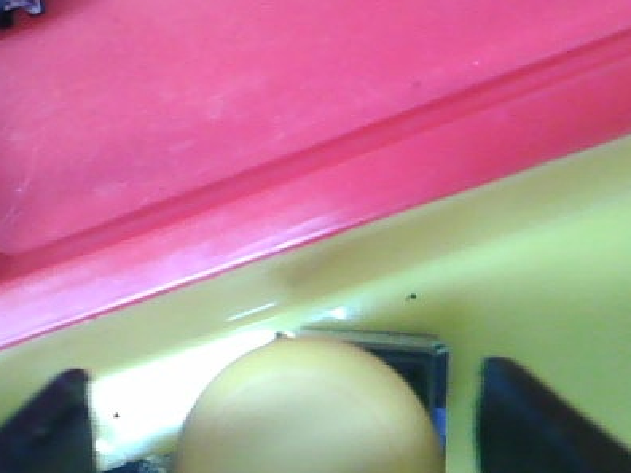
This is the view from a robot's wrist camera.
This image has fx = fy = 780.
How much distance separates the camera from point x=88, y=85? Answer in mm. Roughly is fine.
198
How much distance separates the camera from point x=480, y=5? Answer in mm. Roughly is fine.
182
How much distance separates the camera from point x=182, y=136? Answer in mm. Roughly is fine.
193
